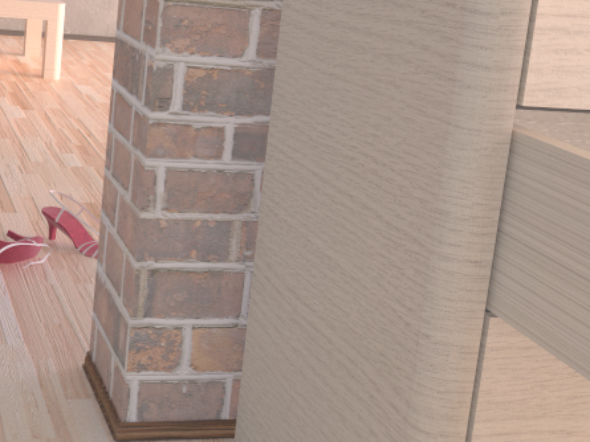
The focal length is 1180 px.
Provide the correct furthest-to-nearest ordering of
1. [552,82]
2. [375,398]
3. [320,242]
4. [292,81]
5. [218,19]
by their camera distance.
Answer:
[218,19] > [292,81] > [320,242] > [375,398] > [552,82]

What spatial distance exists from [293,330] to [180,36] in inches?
12.4

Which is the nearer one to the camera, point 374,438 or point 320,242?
point 374,438

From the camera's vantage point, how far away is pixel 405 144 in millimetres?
868

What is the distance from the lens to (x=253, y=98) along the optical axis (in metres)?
1.20

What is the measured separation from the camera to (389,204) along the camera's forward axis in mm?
893

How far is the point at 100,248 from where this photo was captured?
139cm

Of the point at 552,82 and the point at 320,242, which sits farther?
the point at 320,242

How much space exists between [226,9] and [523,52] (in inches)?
18.2

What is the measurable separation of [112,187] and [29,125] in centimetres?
162

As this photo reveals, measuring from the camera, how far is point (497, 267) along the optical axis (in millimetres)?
813

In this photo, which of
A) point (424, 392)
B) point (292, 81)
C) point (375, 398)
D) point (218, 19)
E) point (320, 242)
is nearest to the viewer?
point (424, 392)

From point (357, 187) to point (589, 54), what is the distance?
9.1 inches

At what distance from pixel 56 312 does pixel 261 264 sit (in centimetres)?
54

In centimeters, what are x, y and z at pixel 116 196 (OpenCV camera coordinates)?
(-20, -3, 131)

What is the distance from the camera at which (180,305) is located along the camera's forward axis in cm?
124

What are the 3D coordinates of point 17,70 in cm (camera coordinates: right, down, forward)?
(-89, -49, 373)

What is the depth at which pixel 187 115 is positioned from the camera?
1.19m

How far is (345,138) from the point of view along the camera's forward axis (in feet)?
3.19

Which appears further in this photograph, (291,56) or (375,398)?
(291,56)

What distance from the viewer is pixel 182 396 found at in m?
1.27

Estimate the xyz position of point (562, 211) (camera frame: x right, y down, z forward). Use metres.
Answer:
(0.17, -0.01, 0.74)

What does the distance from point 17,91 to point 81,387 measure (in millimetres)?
2109
